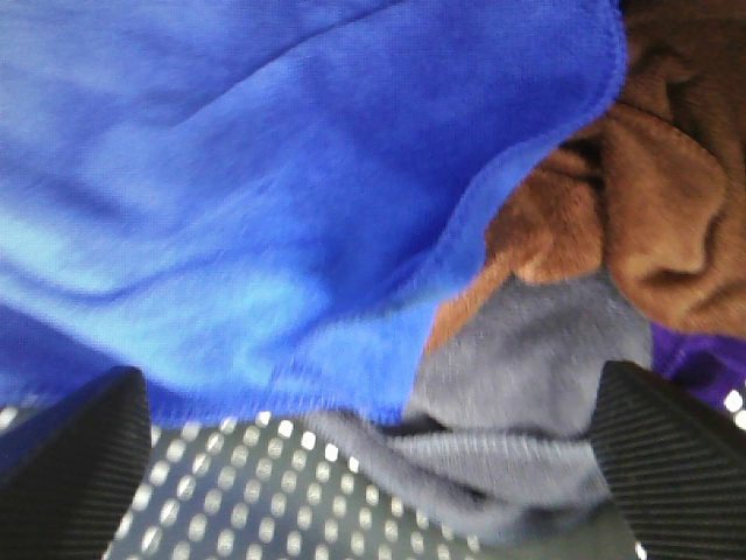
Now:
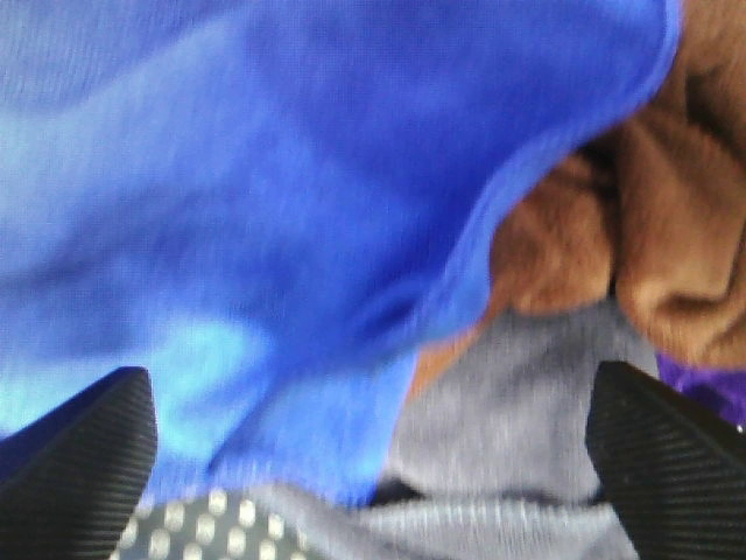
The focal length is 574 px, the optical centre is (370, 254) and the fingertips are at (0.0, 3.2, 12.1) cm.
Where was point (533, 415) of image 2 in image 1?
[535, 366]
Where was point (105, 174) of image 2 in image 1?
[202, 171]
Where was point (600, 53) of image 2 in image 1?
[571, 76]
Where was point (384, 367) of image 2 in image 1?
[398, 316]
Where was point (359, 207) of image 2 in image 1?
[392, 192]
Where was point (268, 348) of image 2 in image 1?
[324, 304]
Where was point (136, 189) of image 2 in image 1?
[225, 182]
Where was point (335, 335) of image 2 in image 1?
[370, 292]
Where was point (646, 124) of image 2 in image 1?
[628, 126]
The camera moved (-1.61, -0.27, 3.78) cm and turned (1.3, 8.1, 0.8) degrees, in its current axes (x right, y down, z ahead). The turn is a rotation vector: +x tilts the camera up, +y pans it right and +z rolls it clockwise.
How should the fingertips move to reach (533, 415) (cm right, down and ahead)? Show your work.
Match in image 1: (535, 366)
Lens distortion: small
Without the rotation = (535, 366) rotated by (-1.3, -8.1, -0.8) degrees = (452, 374)
Shift in x = 452 − 533 = -81 px
Pixels from centre = 452 − 370 = 82 px
Depth = (focal length × move right − pixels from centre × move ahead) / shift = (574 × (-1.61) − 82 × 3.78) / (-81) = (-924.14 − 309.96) / (-81) = -1234.1 / (-81) = 15.2 cm
Right of the camera = (x − centre x) × depth / focal length = (533 − 370) × 15.2 / 574 = 4.3 cm
Down from the camera = (y − centre y) × depth / focal length = (415 − 254) × 15.2 / 574 = 4.3 cm
Offset = (right, down, depth) − fingertips = (4.3, 4.3, 15.2) − (0.0, 3.2, 12.1) = (4.3, 1.1, 3.1) cm
Between the fingers? no
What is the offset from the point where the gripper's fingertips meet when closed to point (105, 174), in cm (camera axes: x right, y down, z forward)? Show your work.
Match in image 1: (202, 171)
Lens distortion: small
Without the rotation = (202, 171) rotated by (-1.3, -8.1, -0.8) degrees = (109, 183)
Shift in y = 183 − 174 = 9 px, too small to triangulate
Depth ≈ 13.1 cm
Right of the camera = (x − centre x) × depth / focal length = (105 − 370) × 13.1 / 574 = -6.0 cm
Down from the camera = (y − centre y) × depth / focal length = (174 − 254) × 13.1 / 574 = -1.8 cm
Offset = (right, down, depth) − fingertips = (-6.0, -1.8, 13.1) − (0.0, 3.2, 12.1) = (-6.0, -5.0, 1.0) cm
Between the fingers? no
